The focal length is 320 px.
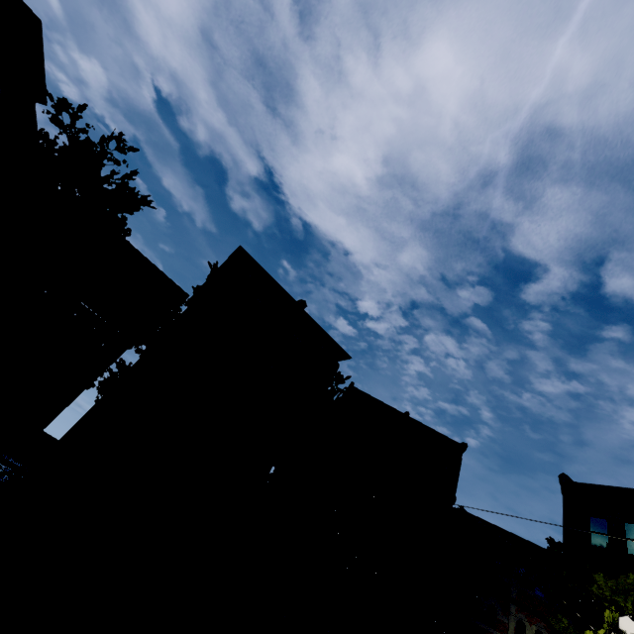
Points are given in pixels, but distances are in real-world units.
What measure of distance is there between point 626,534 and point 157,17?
11991cm

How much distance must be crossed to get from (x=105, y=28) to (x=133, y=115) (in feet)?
58.5

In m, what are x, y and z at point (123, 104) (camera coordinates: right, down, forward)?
(-48.00, -52.66, 78.56)

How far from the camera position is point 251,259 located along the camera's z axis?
21703 mm

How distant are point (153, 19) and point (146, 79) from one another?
13.5 m

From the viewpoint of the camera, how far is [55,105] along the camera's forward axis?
1087 cm

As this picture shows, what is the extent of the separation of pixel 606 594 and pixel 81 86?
11329cm

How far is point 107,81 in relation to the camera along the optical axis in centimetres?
7625

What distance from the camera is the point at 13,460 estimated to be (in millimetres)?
10352

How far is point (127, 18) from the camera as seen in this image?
7525cm

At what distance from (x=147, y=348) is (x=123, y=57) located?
9813 cm

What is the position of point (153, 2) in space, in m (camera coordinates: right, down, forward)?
(-39.50, -75.78, 76.38)

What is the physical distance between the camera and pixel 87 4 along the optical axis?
71250 millimetres

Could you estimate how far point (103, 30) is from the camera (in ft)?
242

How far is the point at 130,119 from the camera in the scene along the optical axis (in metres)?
79.8

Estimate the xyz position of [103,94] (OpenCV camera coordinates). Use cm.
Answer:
(-5143, -5358, 7638)

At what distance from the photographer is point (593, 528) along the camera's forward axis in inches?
845

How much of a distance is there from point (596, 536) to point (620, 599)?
6165mm
